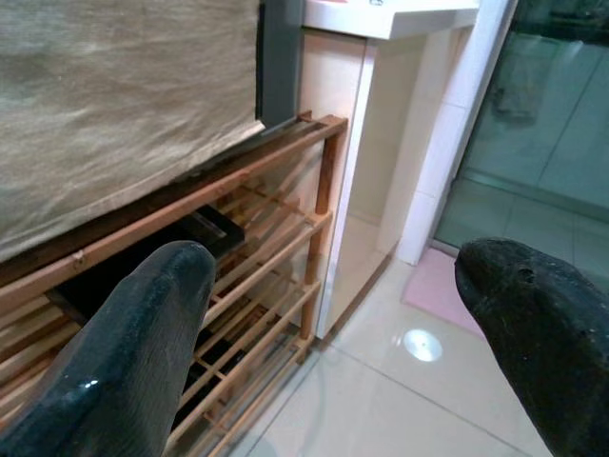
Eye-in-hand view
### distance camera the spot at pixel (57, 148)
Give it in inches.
10.1 inches

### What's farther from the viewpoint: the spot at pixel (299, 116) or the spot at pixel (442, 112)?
the spot at pixel (442, 112)

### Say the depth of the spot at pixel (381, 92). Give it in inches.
24.4 inches

